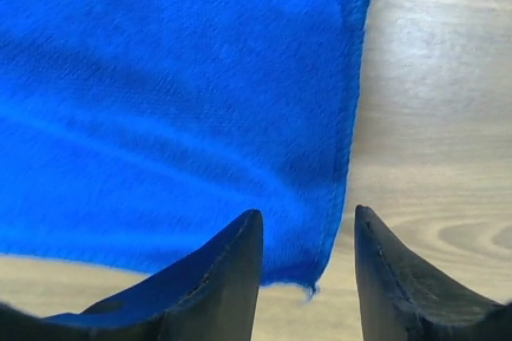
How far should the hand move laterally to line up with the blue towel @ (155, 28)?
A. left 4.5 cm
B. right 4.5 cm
A. left 4.5 cm
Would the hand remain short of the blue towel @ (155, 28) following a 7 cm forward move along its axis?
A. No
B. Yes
A. No
